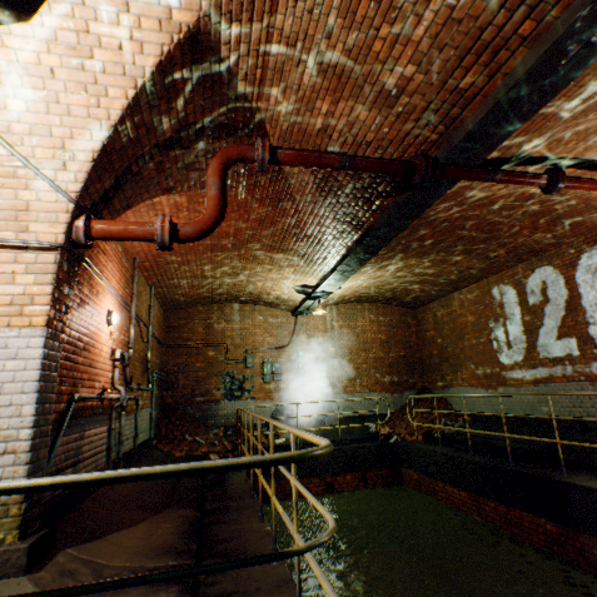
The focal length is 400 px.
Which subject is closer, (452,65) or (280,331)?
(452,65)

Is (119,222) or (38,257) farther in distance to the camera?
(119,222)

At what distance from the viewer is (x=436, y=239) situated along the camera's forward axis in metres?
8.89

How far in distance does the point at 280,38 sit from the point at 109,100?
64.5 inches

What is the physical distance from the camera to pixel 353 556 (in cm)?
1111

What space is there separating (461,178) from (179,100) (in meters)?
3.48

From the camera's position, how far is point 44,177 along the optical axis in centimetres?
360

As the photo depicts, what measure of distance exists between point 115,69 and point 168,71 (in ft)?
1.39

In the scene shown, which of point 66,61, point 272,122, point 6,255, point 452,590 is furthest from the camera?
point 452,590

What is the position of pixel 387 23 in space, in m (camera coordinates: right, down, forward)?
(0.80, -2.46, 3.44)

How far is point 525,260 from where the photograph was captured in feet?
32.2

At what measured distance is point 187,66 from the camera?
11.9 ft

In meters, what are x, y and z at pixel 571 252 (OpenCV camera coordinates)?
(6.08, -1.04, 8.50)

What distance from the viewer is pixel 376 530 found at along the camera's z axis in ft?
37.3

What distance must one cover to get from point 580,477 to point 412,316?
9584 millimetres

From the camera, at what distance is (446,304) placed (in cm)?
1340

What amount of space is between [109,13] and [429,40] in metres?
2.71

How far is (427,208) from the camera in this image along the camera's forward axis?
20.4 feet

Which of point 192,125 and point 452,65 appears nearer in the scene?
point 452,65

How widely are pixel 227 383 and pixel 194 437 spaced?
6.63 feet

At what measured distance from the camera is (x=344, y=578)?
1094 centimetres

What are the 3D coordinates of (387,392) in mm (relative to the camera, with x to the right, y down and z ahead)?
(3321, 3414, 14675)

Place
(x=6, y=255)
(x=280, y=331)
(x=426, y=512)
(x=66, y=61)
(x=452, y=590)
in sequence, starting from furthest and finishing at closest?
(x=280, y=331) → (x=426, y=512) → (x=452, y=590) → (x=6, y=255) → (x=66, y=61)
